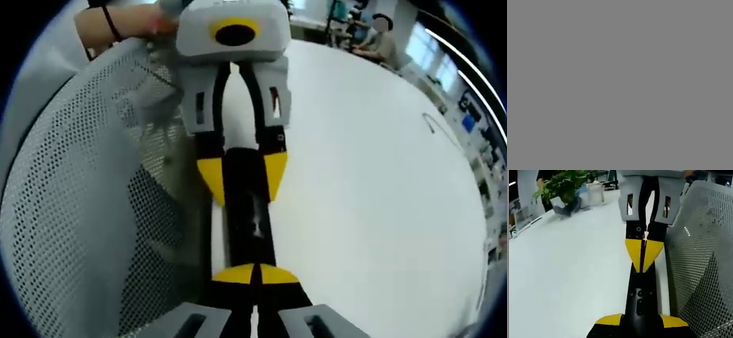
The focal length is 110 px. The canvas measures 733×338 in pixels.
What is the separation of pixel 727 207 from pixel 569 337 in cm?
28.9

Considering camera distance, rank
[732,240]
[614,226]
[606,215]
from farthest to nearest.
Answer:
[606,215], [614,226], [732,240]

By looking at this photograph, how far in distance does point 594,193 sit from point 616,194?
45.2 centimetres

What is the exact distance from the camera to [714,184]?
12.6 centimetres

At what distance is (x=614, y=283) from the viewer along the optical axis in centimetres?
16.9

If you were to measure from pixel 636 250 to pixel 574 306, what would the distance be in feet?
0.39

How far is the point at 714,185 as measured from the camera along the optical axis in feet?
0.41

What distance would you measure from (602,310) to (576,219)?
0.44m

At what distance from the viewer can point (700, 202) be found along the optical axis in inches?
6.46

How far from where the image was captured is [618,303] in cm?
14.1

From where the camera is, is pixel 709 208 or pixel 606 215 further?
pixel 606 215

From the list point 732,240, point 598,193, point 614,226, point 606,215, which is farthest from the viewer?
point 598,193

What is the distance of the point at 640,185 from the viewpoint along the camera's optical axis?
0.385ft

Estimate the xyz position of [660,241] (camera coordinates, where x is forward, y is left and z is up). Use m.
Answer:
(0.127, -0.046, 0.014)

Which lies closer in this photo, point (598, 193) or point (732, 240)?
point (732, 240)

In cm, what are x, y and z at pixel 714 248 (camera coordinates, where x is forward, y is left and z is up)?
(12.7, -13.7, 1.0)

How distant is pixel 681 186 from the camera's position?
0.10 m

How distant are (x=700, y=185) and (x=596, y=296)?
0.28 metres

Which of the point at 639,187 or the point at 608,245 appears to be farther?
the point at 608,245

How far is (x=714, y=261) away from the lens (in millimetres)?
123

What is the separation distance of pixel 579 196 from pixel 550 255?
0.45 metres

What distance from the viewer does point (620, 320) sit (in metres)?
0.09

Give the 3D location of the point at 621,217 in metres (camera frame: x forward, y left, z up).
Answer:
(0.135, 0.000, 0.044)
